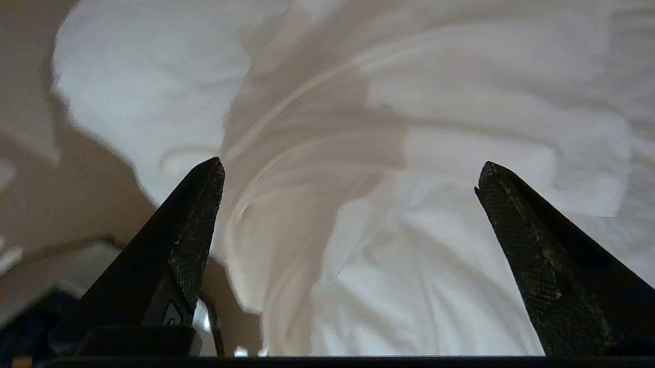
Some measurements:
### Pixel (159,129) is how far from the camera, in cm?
~36.6 centimeters

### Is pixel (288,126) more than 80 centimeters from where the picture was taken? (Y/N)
N

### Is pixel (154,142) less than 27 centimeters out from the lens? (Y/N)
N

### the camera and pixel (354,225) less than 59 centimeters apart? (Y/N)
Y

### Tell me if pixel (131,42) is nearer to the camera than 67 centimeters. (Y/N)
Y

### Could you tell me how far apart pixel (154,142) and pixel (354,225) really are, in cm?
~24.5 centimeters

